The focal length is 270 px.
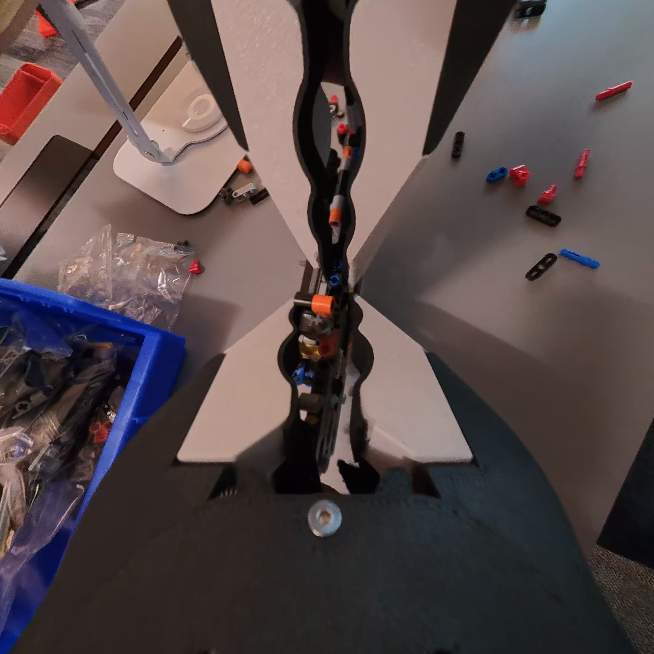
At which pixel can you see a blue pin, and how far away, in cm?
(578,258), 19.0 cm

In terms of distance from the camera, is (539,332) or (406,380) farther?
(539,332)

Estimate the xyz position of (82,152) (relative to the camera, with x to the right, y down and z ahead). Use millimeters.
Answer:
(-317, -226, 357)

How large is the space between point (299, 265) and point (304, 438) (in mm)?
173

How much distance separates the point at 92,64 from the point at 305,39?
0.810ft

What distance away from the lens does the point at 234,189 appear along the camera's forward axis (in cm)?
28.4

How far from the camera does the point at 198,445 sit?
0.214ft

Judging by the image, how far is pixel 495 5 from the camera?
0.205 feet

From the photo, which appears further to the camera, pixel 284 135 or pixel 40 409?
pixel 40 409

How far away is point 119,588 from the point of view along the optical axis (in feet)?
0.136

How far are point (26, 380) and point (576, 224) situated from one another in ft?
1.274

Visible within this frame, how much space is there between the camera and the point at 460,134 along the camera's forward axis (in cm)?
23.4

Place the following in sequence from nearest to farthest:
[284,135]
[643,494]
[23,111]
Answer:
[284,135]
[643,494]
[23,111]

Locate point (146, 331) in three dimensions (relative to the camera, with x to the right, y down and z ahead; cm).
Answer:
(-13.1, 0.3, 20.0)

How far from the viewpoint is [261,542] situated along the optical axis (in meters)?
0.046

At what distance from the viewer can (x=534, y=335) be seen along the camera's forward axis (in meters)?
0.190

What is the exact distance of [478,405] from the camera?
0.075m

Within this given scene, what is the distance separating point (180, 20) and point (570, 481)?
0.276 metres

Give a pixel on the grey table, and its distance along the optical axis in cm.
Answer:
[495, 318], 19.8 cm
